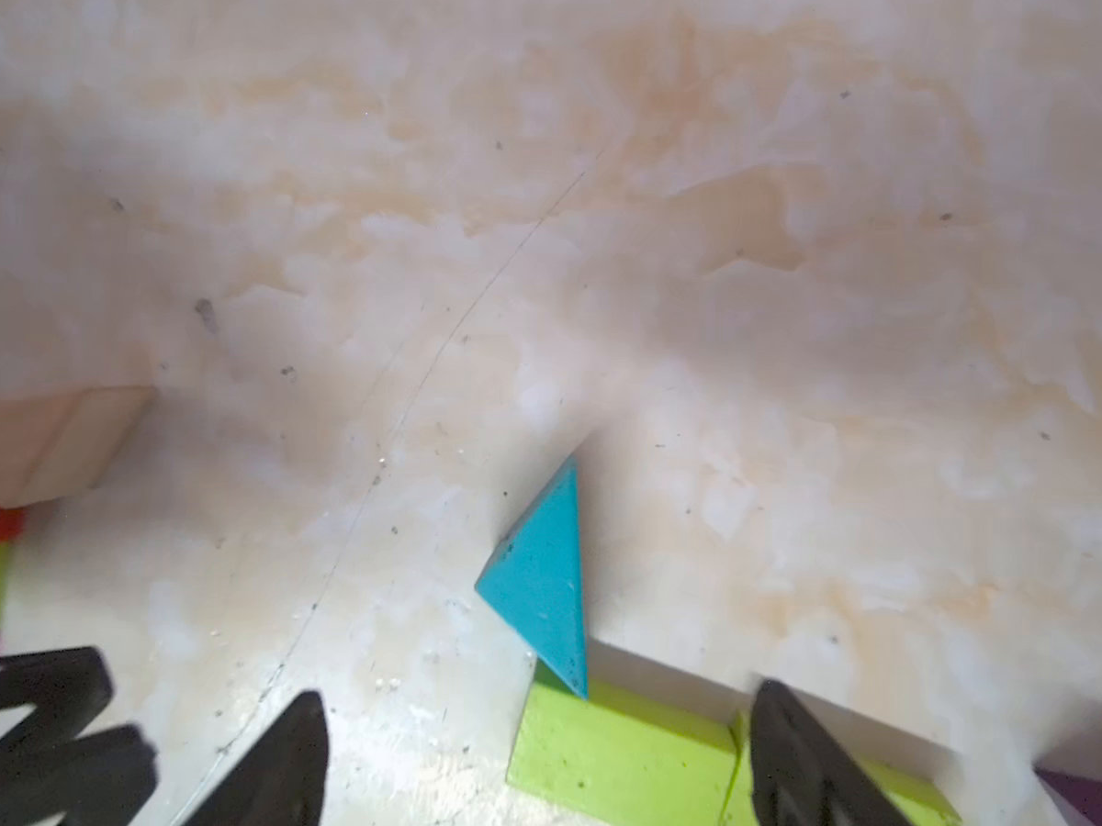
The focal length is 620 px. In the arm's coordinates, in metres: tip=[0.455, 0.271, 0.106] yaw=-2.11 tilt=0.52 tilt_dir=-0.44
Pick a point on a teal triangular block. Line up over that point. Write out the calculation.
Teal triangular block: at (548, 586)
Where the gripper would land: (542, 607)
Offset right in the image ≈ 0.002 m
Offset up in the image ≈ 0.005 m
Image right, in the arm's axes = (cos(yaw), sin(yaw)) = (cos(-2.11), sin(-2.11)) = (-0.513, -0.858)
Image up, in the arm's axes = (-sin(yaw), cos(yaw)) = (0.858, -0.513)
Move = offset right · image right + offset up · image up = 0.002 · (-0.513, -0.858) + 0.005 · (0.858, -0.513) = (0.003, -0.004) m
Goal = tip + move = (0.455, 0.271) + (0.003, -0.004) = (0.458, 0.267) m
Length of the move = √(0.003² + (-0.004)²) = 0.005 m
Lined up already (within 0.02 m)? 0.005 < 0.02, so yes
